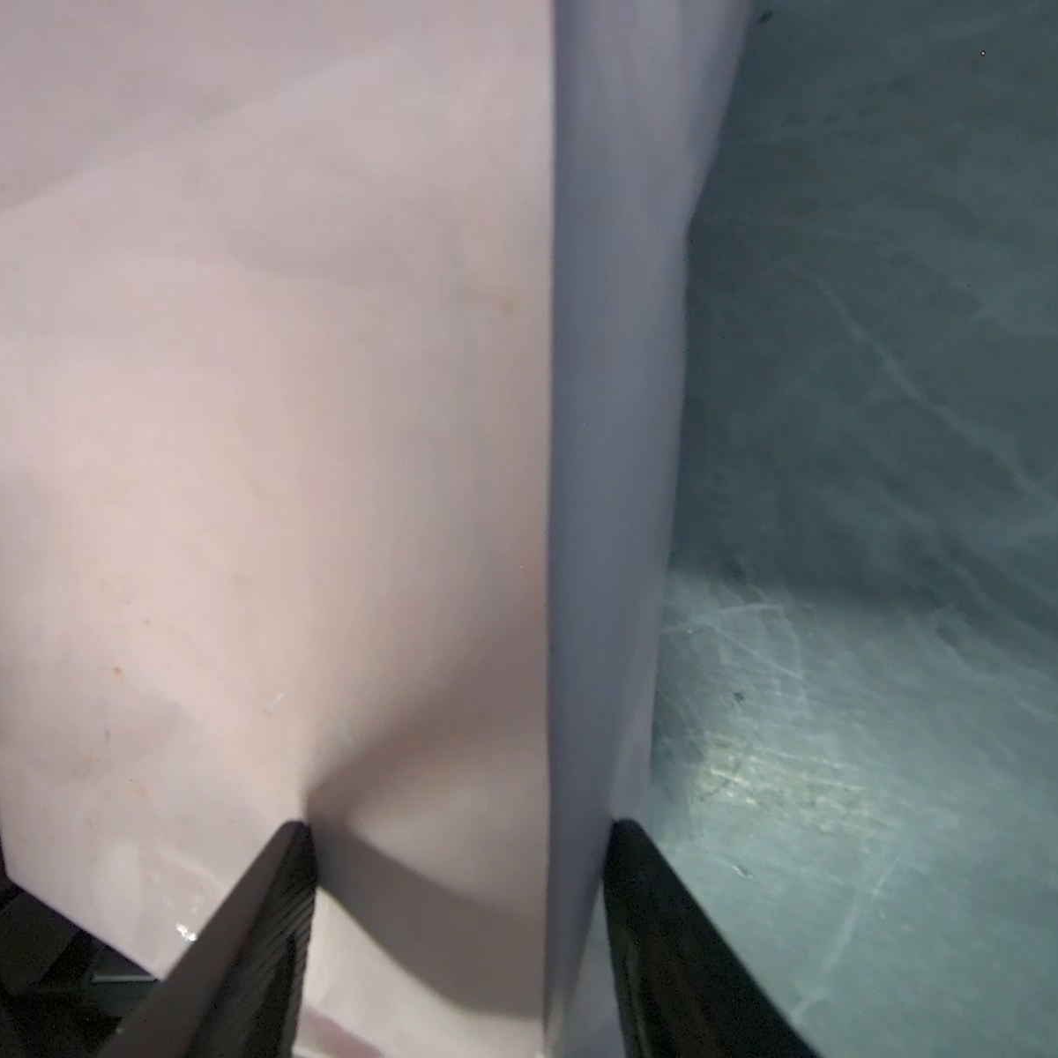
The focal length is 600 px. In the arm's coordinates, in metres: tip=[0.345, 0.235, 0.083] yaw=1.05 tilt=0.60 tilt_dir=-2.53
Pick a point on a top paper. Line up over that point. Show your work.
Top paper: pixel (227, 458)
Spot straight below the gripper: (451, 850)
Error right in the image ~ -0.024 m
Error up in the image ~ 0.059 m
Image right, in the arm's axes = (cos(yaw), sin(yaw)) = (cos(1.05), sin(1.05)) = (0.498, 0.867)
Image up, in the arm's axes = (-sin(yaw), cos(yaw)) = (-0.867, 0.498)
Move = error right * image right + error up * image up = -0.024 * (0.498, 0.867) + 0.059 * (-0.867, 0.498) = (-0.063, 0.009) m
New position = tip + move = (0.345, 0.235) + (-0.063, 0.009) = (0.282, 0.244) m
Distance to move = sqrt((-0.063)**2 + 0.009**2) = 0.064 m
Lined up to begin with (within 0.02 m)? 0.064 >= 0.02, so no
